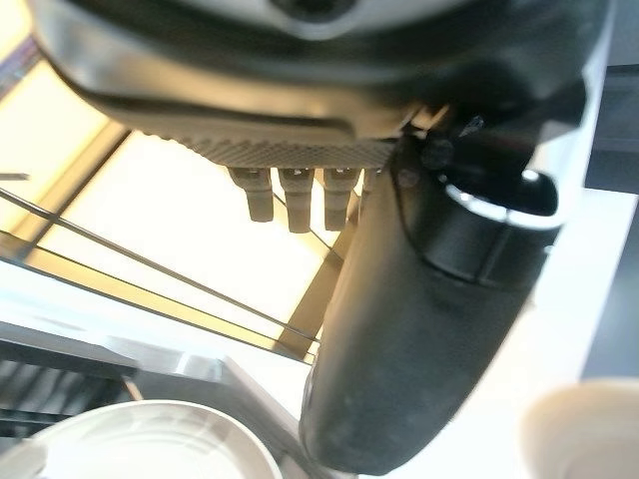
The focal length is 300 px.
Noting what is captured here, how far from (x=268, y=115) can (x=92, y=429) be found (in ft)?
0.959

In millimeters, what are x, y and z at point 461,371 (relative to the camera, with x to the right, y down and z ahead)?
(26, 24, 63)

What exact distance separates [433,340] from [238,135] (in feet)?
0.197

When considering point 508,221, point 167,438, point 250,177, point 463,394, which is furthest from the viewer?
point 167,438

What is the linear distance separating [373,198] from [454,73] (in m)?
0.024

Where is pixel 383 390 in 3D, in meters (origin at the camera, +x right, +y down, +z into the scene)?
(0.012, 0.032, 0.071)

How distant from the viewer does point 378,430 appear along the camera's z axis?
0.258 feet

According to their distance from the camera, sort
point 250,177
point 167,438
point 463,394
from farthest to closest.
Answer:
point 167,438
point 250,177
point 463,394

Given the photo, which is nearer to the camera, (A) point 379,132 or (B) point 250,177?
(A) point 379,132

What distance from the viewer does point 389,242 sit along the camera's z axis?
57 millimetres

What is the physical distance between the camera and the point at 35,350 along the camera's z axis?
11.24 inches

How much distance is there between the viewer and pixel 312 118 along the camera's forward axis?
6.3 centimetres

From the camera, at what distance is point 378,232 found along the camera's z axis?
5.9 cm

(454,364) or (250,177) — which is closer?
(454,364)

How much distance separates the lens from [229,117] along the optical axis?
0.197 ft

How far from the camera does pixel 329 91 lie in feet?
0.180

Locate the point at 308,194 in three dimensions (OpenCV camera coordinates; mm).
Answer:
(-11, -25, 129)

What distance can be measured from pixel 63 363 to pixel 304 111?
1.256ft

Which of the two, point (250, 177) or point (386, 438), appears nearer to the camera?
point (386, 438)

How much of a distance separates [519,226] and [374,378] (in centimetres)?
4.4

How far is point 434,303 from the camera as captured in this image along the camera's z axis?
5.6 centimetres

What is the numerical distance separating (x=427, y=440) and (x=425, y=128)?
7.5cm

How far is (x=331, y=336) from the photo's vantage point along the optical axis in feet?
0.246
